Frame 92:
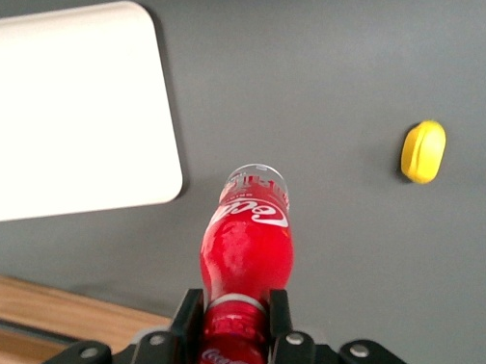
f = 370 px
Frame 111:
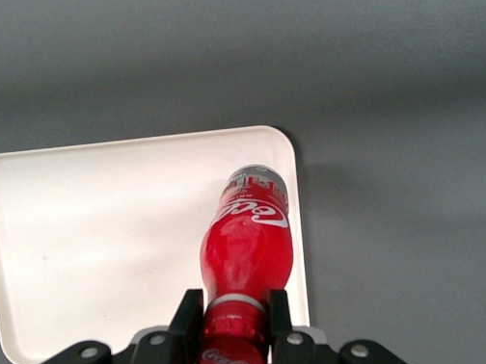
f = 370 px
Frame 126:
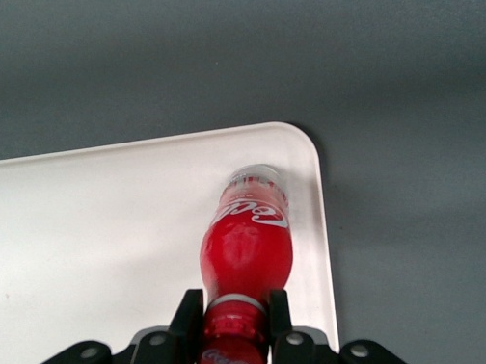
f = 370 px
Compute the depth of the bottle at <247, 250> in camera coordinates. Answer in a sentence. Along the camera's viewing axis, the bottle at <247, 250> is 17 cm out.
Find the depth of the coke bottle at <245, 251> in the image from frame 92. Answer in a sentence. The coke bottle at <245, 251> in the image from frame 92 sits 17 cm from the camera.
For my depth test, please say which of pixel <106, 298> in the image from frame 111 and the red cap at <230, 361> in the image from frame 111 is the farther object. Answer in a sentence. Given pixel <106, 298> in the image from frame 111 and the red cap at <230, 361> in the image from frame 111, the farther one from the lens is pixel <106, 298> in the image from frame 111.
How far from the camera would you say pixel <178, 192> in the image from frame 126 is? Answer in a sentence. The distance from the camera to pixel <178, 192> in the image from frame 126 is 32 cm.
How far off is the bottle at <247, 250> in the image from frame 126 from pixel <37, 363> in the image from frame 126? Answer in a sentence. The actual distance between pixel <37, 363> in the image from frame 126 and the bottle at <247, 250> in the image from frame 126 is close to 32 cm.
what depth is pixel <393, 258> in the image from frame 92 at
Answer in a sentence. Measured from the camera, pixel <393, 258> in the image from frame 92 is 56 cm away.
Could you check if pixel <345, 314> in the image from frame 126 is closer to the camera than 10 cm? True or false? false
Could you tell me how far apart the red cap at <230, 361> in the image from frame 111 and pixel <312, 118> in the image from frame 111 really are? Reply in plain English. Straight-line distance, the red cap at <230, 361> in the image from frame 111 to pixel <312, 118> in the image from frame 111: 30 cm.
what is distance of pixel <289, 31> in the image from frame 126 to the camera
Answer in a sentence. From the lens, pixel <289, 31> in the image from frame 126 is about 29 cm away.
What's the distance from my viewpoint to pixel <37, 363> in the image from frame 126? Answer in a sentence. The camera is separated from pixel <37, 363> in the image from frame 126 by 36 cm.
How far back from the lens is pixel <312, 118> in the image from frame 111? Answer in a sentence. The range from the camera to pixel <312, 118> in the image from frame 111 is 39 cm.
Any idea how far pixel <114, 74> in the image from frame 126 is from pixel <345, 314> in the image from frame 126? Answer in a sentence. Going straight from pixel <114, 74> in the image from frame 126 to pixel <345, 314> in the image from frame 126 covers 28 cm.
